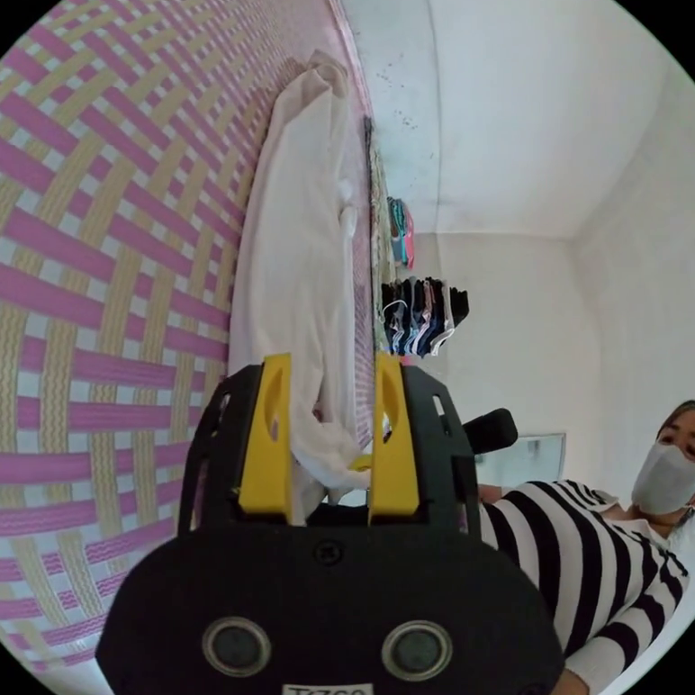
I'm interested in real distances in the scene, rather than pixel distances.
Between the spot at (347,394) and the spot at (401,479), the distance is 34.8 cm.
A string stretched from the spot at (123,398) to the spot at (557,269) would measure 278.9 cm.
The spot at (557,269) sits 181.3 cm from the camera.
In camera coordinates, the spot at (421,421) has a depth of 8.4 cm.
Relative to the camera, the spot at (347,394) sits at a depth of 41.2 cm.
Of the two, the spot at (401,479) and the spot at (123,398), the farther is the spot at (123,398).
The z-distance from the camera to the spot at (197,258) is 14.0 cm.
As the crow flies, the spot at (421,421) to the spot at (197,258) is 15.8 cm.
